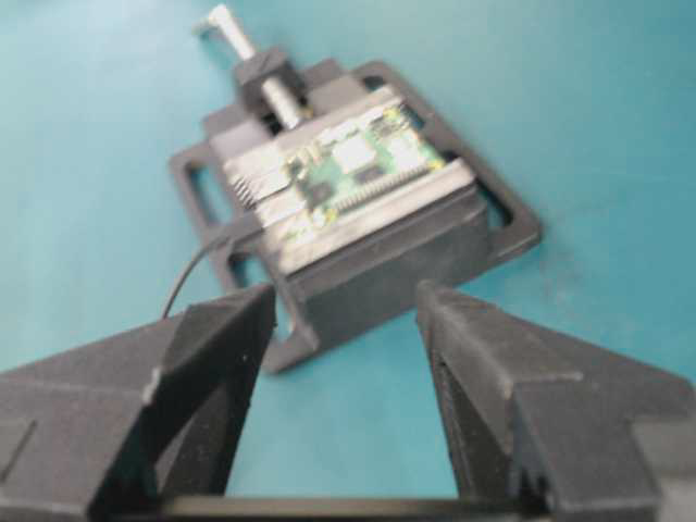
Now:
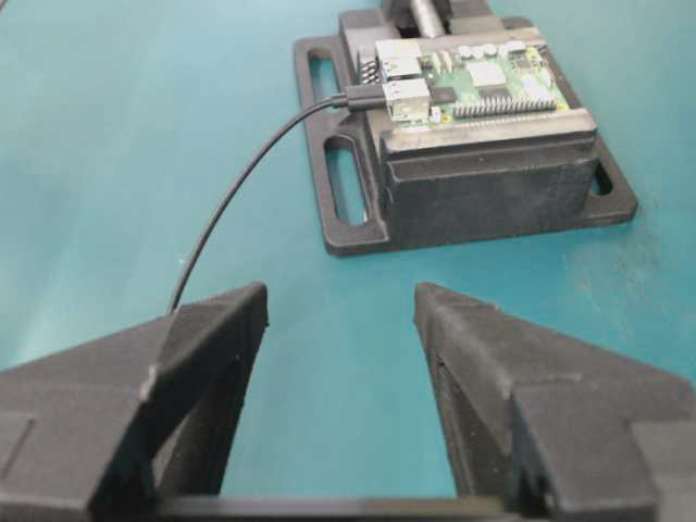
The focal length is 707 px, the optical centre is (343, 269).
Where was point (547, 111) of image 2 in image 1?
[422, 176]
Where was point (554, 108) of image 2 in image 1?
[427, 170]
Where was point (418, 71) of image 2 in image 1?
[285, 182]
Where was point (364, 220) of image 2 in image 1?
[290, 331]
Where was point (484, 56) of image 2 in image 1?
[346, 136]
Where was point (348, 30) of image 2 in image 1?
[213, 138]
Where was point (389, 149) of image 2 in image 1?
[285, 271]
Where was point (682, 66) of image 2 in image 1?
[541, 57]
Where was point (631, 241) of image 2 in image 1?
[547, 264]
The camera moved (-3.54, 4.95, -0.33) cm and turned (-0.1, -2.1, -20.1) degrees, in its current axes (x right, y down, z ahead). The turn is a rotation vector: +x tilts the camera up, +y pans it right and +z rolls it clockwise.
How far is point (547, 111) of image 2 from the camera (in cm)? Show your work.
Match in image 1: (422, 176)
Lens distortion: small
Corrected for the turn = (422, 176) rotated by (0.1, 2.1, 20.1) degrees = (475, 212)
Shift in y = 212 - 111 = 101 px
Pixels from centre = 212 - 269 = -57 px
Depth = (focal length × move down - pixels from centre × move ahead) / shift = (707 × 4.95 - (-57) × (-0.33)) / 101 = (3499.65 - 18.81) / 101 = 3480.84 / 101 = 34.5 cm
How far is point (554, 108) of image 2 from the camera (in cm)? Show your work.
Match in image 1: (427, 170)
Lens distortion: small
Corrected for the turn = (427, 170) rotated by (0.1, 2.1, 20.1) degrees = (482, 208)
Shift in y = 208 - 108 = 100 px
Pixels from centre = 208 - 269 = -61 px
Depth = (focal length × move down - pixels from centre × move ahead) / shift = (707 × 4.95 - (-61) × (-0.33)) / 100 = (3499.65 - 20.13) / 100 = 3479.52 / 100 = 34.8 cm
